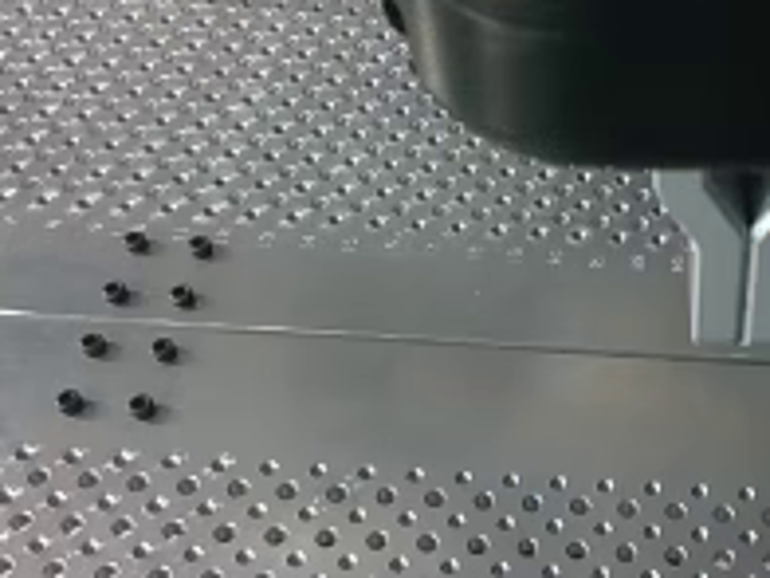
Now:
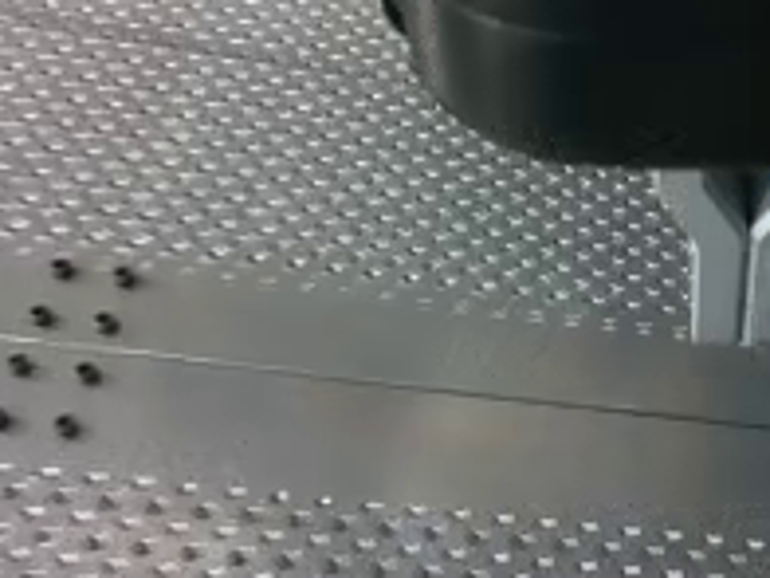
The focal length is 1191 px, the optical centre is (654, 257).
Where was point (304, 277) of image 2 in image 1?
[388, 235]
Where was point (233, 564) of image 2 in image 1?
[326, 546]
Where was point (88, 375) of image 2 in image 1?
[166, 352]
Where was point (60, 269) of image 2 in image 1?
[135, 243]
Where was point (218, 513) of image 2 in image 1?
[302, 492]
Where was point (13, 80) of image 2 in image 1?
[84, 50]
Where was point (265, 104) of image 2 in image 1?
[342, 57]
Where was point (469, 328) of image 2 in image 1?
[564, 279]
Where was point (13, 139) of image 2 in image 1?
[85, 111]
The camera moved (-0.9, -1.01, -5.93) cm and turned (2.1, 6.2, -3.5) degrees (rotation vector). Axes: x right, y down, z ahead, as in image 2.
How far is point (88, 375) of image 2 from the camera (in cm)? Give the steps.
Match in image 1: (166, 352)
Lens distortion: small
With the camera's turn undone = (166, 352) rotated by (-2.1, -6.2, 3.5) degrees = (-1, 367)
Parallax in x = -1 − 88 = -89 px
Pixels from centre = -1 − 654 = -655 px
Depth = (focal length × move right − pixels from centre × move ahead) ÷ parallax = (1191 × (-0.9) − (-655) × (-5.93)) ÷ (-89) = (-1071.9 − 3884.15) ÷ (-89) = -4956.05 ÷ (-89) = 55.7 cm
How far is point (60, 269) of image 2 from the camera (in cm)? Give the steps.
Match in image 1: (135, 243)
Lens distortion: small
With the camera's turn undone = (135, 243) rotated by (-2.1, -6.2, 3.5) degrees = (-26, 250)
Parallax in x = -26 − 60 = -86 px
Pixels from centre = -26 − 654 = -680 px
Depth = (focal length × move right − pixels from centre × move ahead) ÷ parallax = (1191 × (-0.9) − (-680) × (-5.93)) ÷ (-86) = (-1071.9 − 4032.4) ÷ (-86) = -5104.3 ÷ (-86) = 59.4 cm
